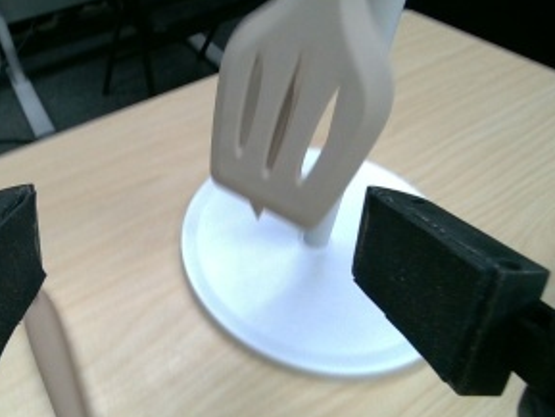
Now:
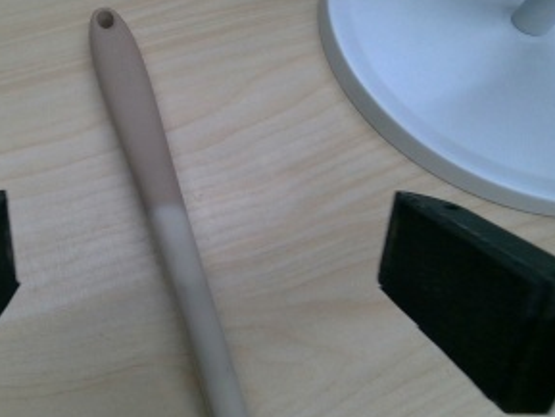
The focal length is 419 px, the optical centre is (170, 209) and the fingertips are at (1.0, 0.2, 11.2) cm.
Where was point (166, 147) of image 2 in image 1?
[79, 386]
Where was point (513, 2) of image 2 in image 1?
[303, 226]
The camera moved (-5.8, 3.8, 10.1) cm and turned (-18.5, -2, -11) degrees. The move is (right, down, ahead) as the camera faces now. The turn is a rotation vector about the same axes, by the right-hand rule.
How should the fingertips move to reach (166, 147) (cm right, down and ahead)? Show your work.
Same point in image 1: (79, 386)
Lens distortion: small
Corrected for the turn = (79, 386) rotated by (18.5, 2, 11) degrees = (83, 224)
Disparity in x = 83 - 166 = -83 px
Pixels from centre = 83 - 170 = -87 px
Depth = (focal length * move right - pixels from centre * move ahead) / disparity = (419 * (-5.8) - (-87) * 10.1) / (-83) = (-2430.2 - (-878.7)) / (-83) = -1551.5 / (-83) = 18.7 cm
Right of the camera = (x - centre x) * depth / focal length = (166 - 170) * 18.7 / 419 = -0.2 cm
Down from the camera = (y - centre y) * depth / focal length = (147 - 209) * 18.7 / 419 = -2.8 cm
From the fingertips = (right, down, depth) - fingertips = (-0.2, -2.8, 18.7) - (1.0, 0.2, 11.2) = (-1.2, -3.0, 7.5) cm
Between the fingers? no
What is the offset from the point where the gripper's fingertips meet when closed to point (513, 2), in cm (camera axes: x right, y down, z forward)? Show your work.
Same point in image 1: (303, 226)
Lens distortion: small
Corrected for the turn = (303, 226) rotated by (18.5, 2, 11) degrees = (331, 116)
Disparity in x = 331 - 513 = -182 px
Pixels from centre = 331 - 170 = 161 px
Depth = (focal length * move right - pixels from centre * move ahead) / disparity = (419 * (-5.8) - 161 * 10.1) / (-182) = (-2430.2 - 1626.1) / (-182) = -4056.3 / (-182) = 22.3 cm
Right of the camera ~ 18.5 cm
Down from the camera ~ -11.1 cm
From the fingertips = (right, down, depth) - fingertips = (18.5, -11.1, 22.3) - (1.0, 0.2, 11.2) = (17.5, -11.3, 11.1) cm
Between the fingers? no
